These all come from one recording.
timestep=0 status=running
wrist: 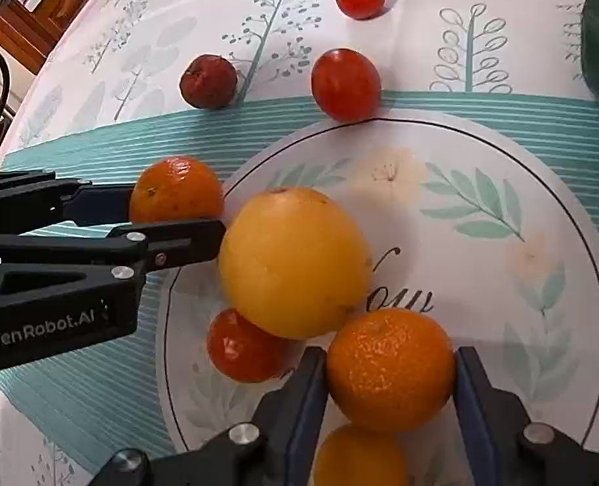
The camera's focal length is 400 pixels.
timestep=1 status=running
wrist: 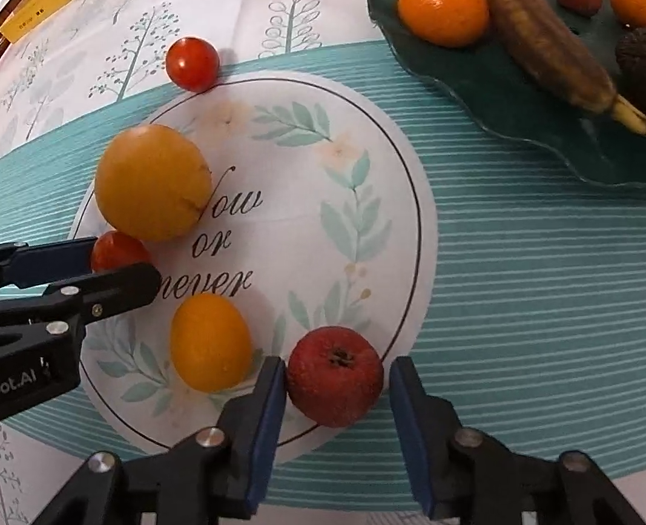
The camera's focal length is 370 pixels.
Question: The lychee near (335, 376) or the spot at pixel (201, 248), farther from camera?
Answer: The spot at pixel (201, 248).

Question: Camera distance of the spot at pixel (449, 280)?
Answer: About 136 mm.

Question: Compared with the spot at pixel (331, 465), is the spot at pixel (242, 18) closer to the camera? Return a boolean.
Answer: False

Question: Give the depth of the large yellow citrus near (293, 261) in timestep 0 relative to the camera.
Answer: About 121 mm.

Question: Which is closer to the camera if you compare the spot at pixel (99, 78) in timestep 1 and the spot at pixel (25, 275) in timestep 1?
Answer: The spot at pixel (25, 275) in timestep 1.

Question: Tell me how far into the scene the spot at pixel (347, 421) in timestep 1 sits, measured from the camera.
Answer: About 105 mm.

